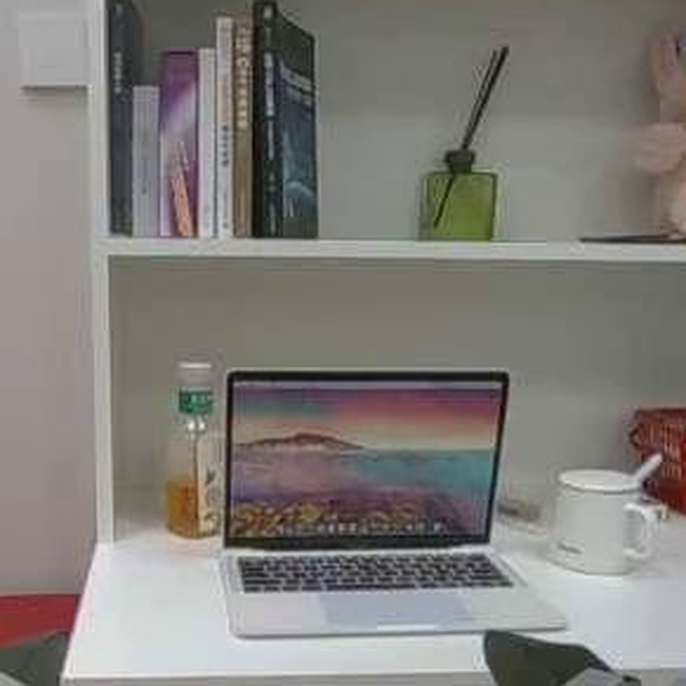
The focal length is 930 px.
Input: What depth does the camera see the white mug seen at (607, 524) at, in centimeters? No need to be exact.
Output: 97 cm
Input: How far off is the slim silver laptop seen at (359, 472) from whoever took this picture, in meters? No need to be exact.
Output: 1.00 m
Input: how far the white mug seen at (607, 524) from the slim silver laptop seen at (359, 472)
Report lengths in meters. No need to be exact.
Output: 0.26 m
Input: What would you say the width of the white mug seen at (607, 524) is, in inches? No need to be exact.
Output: 4 in
